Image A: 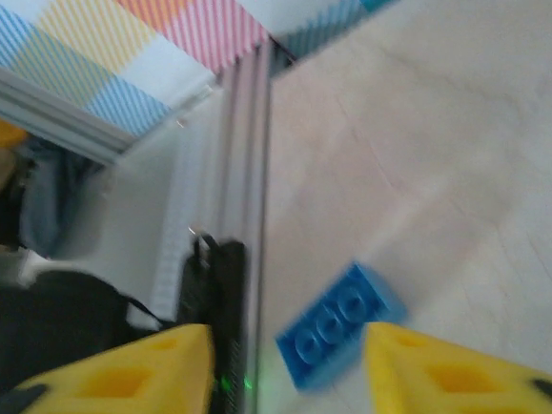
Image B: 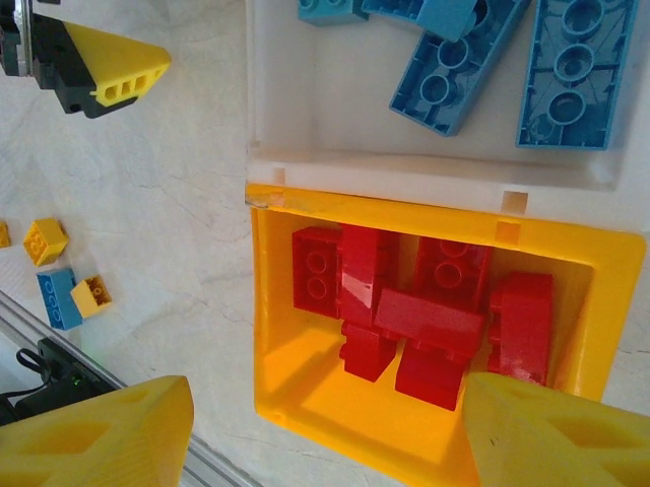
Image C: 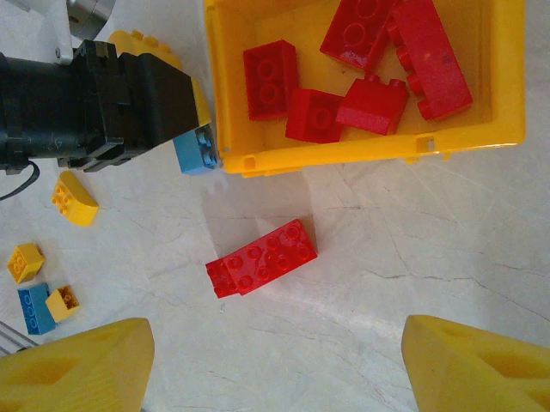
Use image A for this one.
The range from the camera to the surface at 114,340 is 184 mm.
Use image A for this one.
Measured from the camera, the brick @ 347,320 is 180 mm away.
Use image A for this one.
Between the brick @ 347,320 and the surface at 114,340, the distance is 114 mm.
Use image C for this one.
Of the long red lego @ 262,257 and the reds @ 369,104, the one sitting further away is the long red lego.
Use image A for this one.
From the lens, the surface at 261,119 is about 332 mm away.
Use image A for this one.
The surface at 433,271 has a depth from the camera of 183 mm.
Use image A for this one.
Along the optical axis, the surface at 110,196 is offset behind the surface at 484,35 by 308 mm.
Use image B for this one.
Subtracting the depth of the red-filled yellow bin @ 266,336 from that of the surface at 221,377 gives 104 mm.
